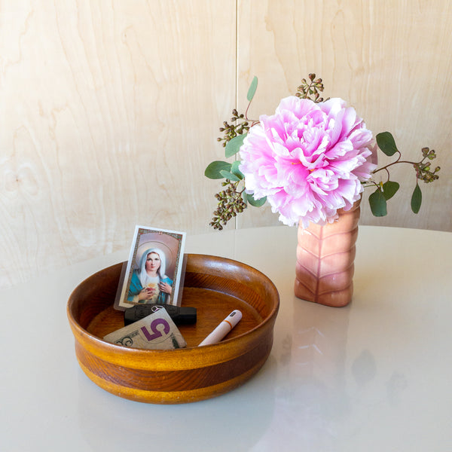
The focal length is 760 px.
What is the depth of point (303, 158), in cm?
88.2
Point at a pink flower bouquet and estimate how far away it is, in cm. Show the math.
Location: (306, 160)
Opposite edges: (207, 166), (433, 157)
Size in the image = sqrt((433 - 207)**2 + (166 - 157)**2) = 226 px
Actual size ~ 26.7 cm
Distance = focal length * actual size / size in the image = 760 * 26.7 / 226 = 89.8 cm
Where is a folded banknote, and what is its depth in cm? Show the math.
Location: (149, 333)
Opposite edges: (104, 337), (179, 331)
Size in the image = sqrt((179 - 104)**2 + (337 - 331)**2) = 75 px
Actual size ~ 8.7 cm
Distance = focal length * actual size / size in the image = 760 * 8.7 / 75 = 88.2 cm
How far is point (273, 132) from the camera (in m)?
0.89
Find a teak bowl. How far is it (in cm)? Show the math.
Location: (189, 361)
Opposite edges: (76, 352), (275, 319)
Size in the image = sqrt((275 - 76)**2 + (352 - 319)**2) = 202 px
Actual size ~ 22.1 cm
Distance = focal length * actual size / size in the image = 760 * 22.1 / 202 = 83.1 cm
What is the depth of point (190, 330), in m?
0.94
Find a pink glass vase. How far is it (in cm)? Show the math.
Location: (328, 260)
Opposite edges: (316, 302), (341, 209)
Size in the image = sqrt((341 - 316)**2 + (302 - 209)**2) = 96 px
Actual size ~ 12.9 cm
Distance = focal length * actual size / size in the image = 760 * 12.9 / 96 = 102.1 cm
